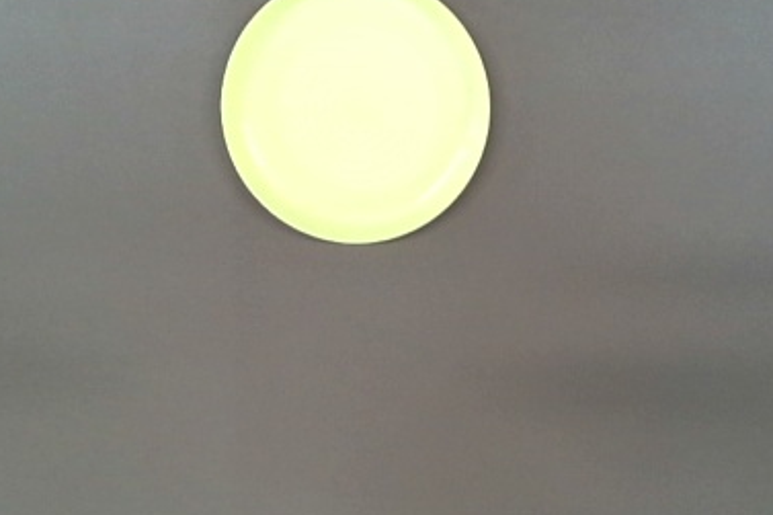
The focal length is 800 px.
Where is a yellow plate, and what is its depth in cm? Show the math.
Location: (357, 103)
Edges: (259, 11), (452, 204)
Size in pixels = √((452 - 259)² + (204 - 11)²) = 273 px
Physical size ≈ 18.7 cm
Distance from the camera = focal length · physical size / size in pixels = 800 · 18.7 / 273 = 54.8 cm
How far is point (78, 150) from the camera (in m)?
0.570
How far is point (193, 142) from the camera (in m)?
0.569
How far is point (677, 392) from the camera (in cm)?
61.0
